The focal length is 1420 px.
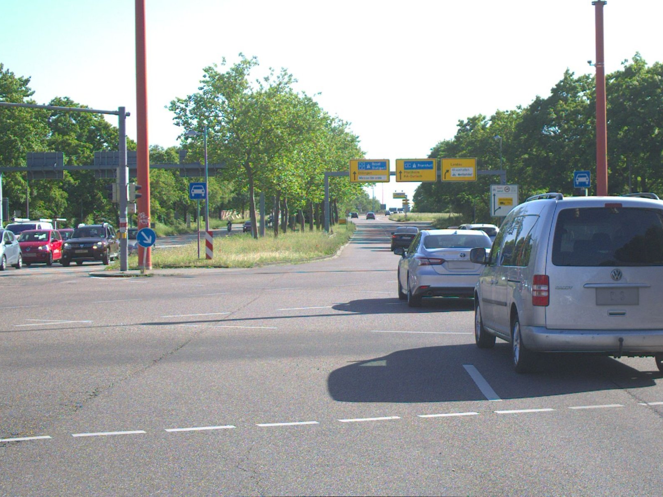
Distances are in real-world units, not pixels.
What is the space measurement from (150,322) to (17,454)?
1251 cm

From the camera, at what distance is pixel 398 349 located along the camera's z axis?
17731 mm

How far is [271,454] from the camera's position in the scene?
9.83 metres

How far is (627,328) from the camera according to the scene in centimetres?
1343

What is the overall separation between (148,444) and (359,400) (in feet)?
9.16

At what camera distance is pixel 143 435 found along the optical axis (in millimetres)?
10687

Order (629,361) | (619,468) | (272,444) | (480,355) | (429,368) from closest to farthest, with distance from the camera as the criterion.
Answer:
(619,468) < (272,444) < (629,361) < (429,368) < (480,355)

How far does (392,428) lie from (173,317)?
1263 cm

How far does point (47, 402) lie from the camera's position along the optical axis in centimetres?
1240

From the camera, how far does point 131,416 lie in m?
11.6

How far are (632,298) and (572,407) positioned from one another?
1805 mm

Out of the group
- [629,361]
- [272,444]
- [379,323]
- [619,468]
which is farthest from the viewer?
[379,323]

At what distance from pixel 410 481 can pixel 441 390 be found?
453 centimetres

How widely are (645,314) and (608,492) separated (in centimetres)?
534

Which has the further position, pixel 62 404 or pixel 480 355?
pixel 480 355

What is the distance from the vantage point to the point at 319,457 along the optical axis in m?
9.65

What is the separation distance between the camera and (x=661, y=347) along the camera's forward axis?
43.7 ft

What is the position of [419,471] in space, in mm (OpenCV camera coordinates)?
(557, 1404, 8997)

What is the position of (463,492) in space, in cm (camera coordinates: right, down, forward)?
(77, 141, 827)

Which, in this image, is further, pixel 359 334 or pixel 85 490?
pixel 359 334

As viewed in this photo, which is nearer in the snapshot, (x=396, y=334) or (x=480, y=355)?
(x=480, y=355)

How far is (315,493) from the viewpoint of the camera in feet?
27.4

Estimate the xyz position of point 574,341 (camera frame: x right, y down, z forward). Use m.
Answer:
(2.29, 0.87, 13.35)
